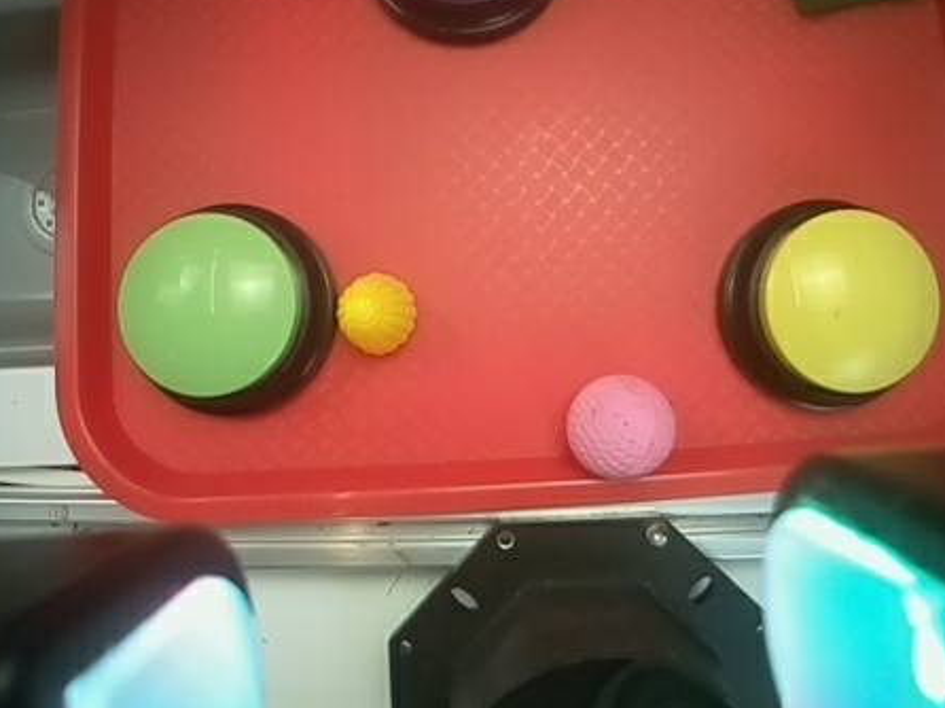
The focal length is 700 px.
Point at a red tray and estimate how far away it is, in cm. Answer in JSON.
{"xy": [509, 140], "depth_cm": 30.5}
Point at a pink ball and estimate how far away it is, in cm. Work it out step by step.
Pixel: (621, 427)
Edges: (564, 428), (674, 428)
Span in pixels = 674 - 564 = 110 px
Physical span ≈ 4.2 cm
Distance from the camera = focal length × physical span / span in pixels = 700 × 4.2 / 110 = 26.7 cm
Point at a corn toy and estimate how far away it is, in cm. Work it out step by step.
Pixel: (378, 316)
Edges: (377, 272), (377, 357)
Span in pixels = 357 - 272 = 85 px
Physical span ≈ 3.4 cm
Distance from the camera = focal length × physical span / span in pixels = 700 × 3.4 / 85 = 28.0 cm
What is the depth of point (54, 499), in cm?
29.0
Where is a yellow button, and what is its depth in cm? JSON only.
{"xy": [846, 297], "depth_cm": 26.5}
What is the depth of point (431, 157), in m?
0.304
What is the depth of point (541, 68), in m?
0.308
